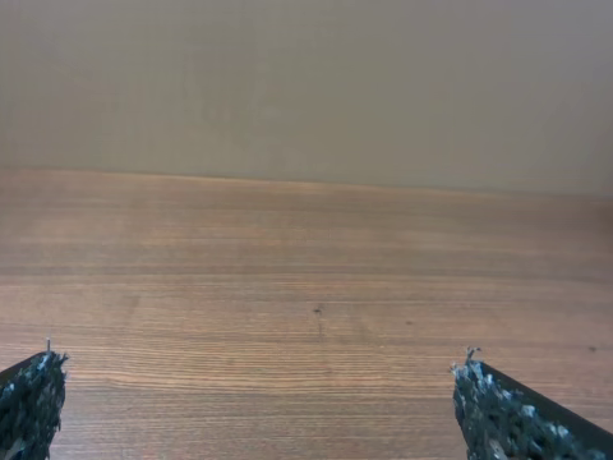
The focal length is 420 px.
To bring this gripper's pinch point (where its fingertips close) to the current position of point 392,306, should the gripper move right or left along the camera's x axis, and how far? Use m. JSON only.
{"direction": "right", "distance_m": 0.091}

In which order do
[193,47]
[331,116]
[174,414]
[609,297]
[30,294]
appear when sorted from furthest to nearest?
[331,116]
[193,47]
[609,297]
[30,294]
[174,414]

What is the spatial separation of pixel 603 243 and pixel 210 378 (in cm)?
53.6

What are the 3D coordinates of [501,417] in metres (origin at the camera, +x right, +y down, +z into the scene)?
(0.037, 0.036, 0.082)

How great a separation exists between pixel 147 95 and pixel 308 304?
0.37m

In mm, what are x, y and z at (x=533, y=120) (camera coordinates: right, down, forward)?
(327, -158, 631)

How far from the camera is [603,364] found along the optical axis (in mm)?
370

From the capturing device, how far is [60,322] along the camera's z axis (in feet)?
1.05

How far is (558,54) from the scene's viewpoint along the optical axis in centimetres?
58.6

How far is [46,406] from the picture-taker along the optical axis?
0.08 meters

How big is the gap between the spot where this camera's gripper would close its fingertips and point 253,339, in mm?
253

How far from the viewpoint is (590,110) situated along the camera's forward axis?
633mm

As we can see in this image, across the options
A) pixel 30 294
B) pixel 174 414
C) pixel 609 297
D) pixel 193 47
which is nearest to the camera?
pixel 174 414

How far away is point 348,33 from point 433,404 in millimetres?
447

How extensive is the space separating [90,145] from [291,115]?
0.964 feet

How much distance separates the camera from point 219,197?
21.78 inches

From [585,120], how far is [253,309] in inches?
22.69

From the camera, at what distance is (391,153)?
2.074ft

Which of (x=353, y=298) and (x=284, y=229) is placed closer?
(x=353, y=298)

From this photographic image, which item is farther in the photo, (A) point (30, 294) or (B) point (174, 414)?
(A) point (30, 294)

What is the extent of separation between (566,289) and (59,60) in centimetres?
66.4

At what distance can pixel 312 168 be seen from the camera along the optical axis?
629 mm

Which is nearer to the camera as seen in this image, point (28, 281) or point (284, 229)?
point (28, 281)

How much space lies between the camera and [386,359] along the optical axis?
339 mm

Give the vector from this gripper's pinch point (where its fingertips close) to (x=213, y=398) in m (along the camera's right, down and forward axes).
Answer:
(-0.055, 0.084, 0.189)

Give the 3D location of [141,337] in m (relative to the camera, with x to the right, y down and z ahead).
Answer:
(-0.133, 0.087, 0.321)

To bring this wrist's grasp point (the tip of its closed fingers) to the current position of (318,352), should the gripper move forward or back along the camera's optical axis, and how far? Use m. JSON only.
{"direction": "forward", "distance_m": 0.242}
